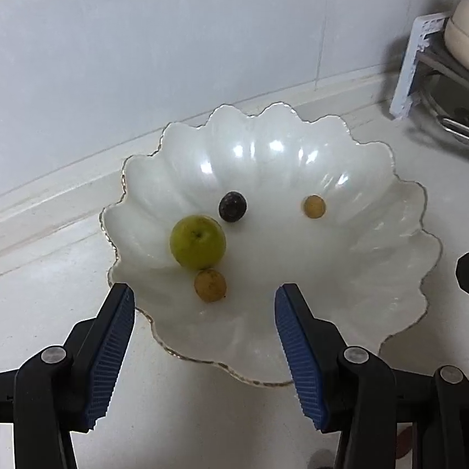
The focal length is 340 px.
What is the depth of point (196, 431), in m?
0.218
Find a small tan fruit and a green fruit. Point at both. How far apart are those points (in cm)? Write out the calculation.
Small tan fruit: pixel (209, 284), depth ≈ 27.2 cm
Green fruit: pixel (197, 242), depth ≈ 27.4 cm
Gap in the image plane ≈ 3.6 cm
Depth gap = 27.4 − 27.2 = 0.2 cm
Total distance = √(gap in the image plane² + depth gap²) = √(3.6² + 0.2²) = 3.6 cm
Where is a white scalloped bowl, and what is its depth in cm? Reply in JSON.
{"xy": [359, 262], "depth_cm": 29.0}
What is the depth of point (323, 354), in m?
0.078
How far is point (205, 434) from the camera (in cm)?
21.6
